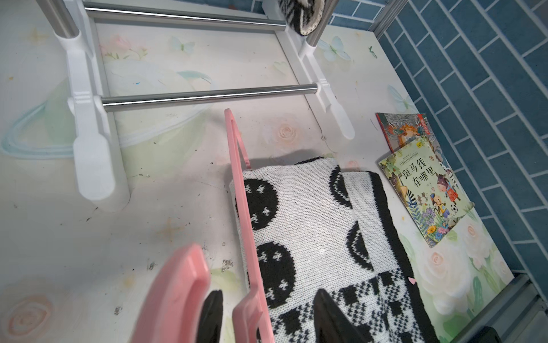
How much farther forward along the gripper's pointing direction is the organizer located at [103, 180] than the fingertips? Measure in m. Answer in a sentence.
The axial distance from the jaws to the organizer located at [103, 180] is 0.116 m.
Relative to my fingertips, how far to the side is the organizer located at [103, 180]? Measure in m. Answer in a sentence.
The left/right displacement of the organizer located at [103, 180] relative to the tool tip is 0.170 m to the left.
